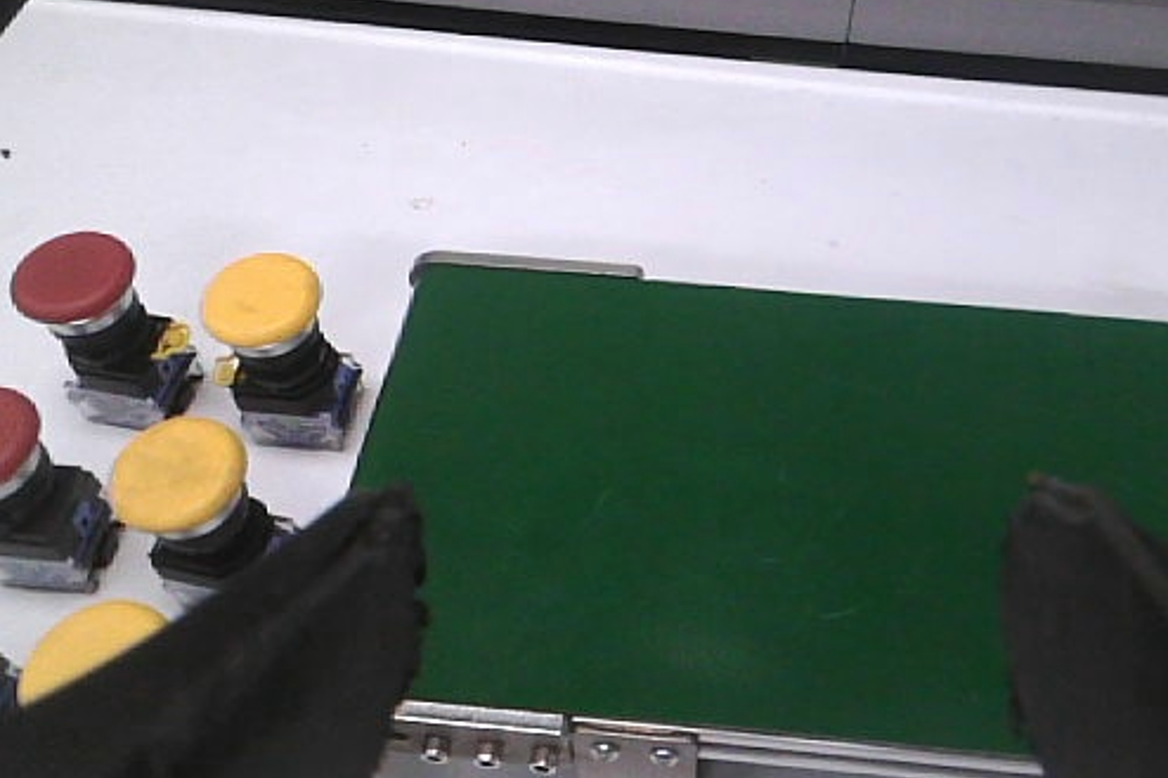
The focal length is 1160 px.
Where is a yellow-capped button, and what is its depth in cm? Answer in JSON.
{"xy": [98, 632], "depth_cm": 30.6}
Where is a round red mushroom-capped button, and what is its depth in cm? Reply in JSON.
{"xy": [72, 277], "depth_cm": 38.2}
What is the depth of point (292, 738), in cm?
8.8
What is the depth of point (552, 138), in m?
0.54
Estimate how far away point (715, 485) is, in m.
0.35
